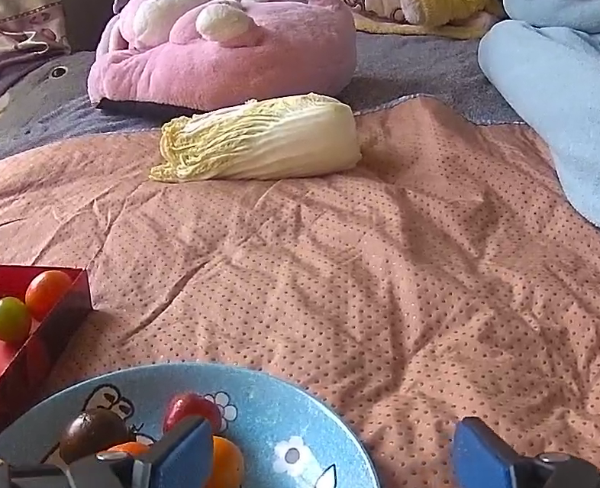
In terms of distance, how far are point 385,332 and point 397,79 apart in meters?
0.58

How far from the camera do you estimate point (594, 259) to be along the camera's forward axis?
400 millimetres

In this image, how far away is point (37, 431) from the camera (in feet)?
0.89

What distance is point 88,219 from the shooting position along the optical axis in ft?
1.63

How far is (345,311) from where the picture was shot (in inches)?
14.19

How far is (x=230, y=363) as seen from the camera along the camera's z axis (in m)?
0.33

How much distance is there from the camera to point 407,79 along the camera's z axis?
829mm

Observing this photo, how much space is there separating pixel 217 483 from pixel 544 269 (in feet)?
0.90

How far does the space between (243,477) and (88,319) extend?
18.1cm

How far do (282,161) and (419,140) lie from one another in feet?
0.46

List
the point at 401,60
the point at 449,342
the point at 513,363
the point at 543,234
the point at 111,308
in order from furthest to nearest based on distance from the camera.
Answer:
the point at 401,60 → the point at 543,234 → the point at 111,308 → the point at 449,342 → the point at 513,363

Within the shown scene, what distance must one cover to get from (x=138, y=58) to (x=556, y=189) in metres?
0.53

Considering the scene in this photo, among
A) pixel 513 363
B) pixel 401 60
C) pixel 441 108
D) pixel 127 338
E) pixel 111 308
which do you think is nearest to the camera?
pixel 513 363

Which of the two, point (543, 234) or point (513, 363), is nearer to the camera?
point (513, 363)

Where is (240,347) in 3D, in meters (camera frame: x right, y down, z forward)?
(-0.036, 0.062, 0.341)

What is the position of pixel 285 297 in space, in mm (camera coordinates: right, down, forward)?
(-9, 35, 375)

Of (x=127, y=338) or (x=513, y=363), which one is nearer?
(x=513, y=363)

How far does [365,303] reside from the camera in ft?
1.20

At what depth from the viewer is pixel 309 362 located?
31.9cm

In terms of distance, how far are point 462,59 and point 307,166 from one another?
589 mm

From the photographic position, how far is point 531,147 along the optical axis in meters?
0.58

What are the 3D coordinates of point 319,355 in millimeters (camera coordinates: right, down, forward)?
(11, 64, 323)

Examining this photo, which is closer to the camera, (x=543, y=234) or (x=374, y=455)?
(x=374, y=455)
